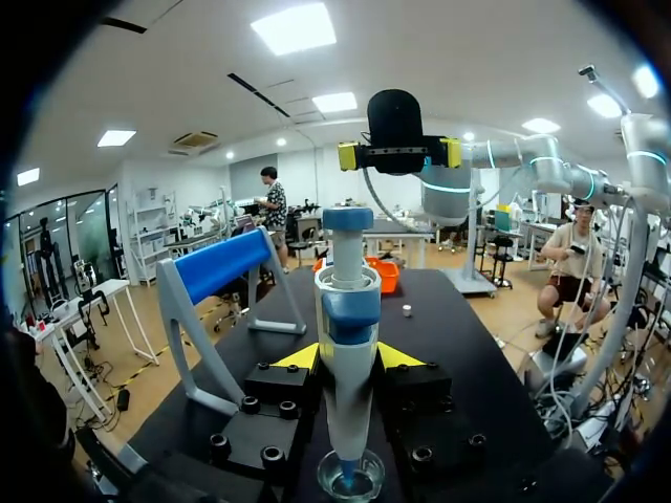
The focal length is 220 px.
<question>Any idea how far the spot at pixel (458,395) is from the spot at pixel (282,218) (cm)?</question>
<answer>301 cm.</answer>
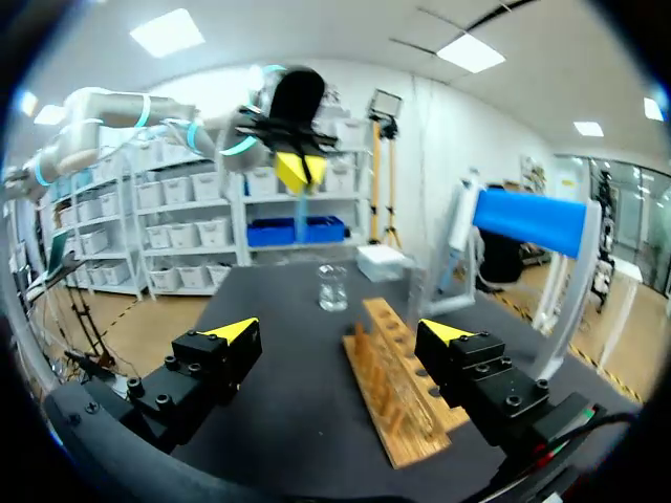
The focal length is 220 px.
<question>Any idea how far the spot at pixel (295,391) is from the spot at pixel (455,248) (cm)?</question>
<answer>34 cm.</answer>
